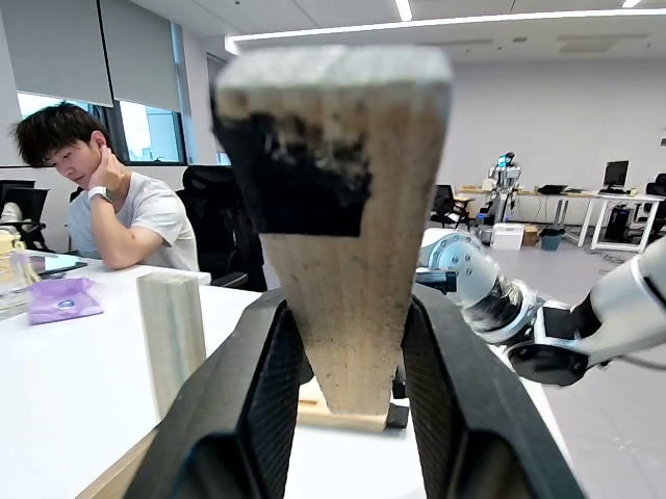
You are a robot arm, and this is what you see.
- Of the point at column 160, row 220 and the point at column 284, row 271, is the latter farther from the camera? Answer yes or no.
- No.
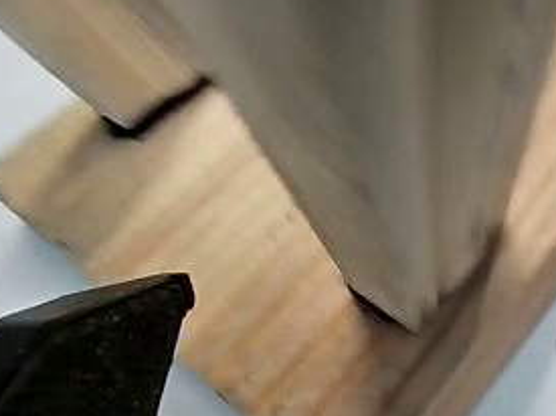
- Of the point at column 96, row 305 and the point at column 290, row 398, is the latter farther from the camera? Answer yes or no.
- Yes.
